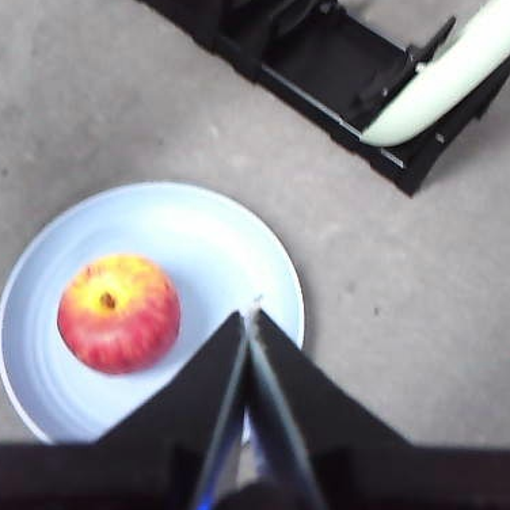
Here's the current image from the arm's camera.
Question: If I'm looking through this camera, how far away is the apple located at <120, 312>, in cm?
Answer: ~35.6 cm

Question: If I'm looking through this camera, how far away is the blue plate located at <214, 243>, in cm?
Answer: ~45.7 cm

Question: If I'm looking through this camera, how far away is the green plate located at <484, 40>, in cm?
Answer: ~34.8 cm

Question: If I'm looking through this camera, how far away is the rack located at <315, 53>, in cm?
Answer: ~54.7 cm

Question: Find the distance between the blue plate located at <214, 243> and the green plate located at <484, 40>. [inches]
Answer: ~9.0 in

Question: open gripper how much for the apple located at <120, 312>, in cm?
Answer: ~7.2 cm

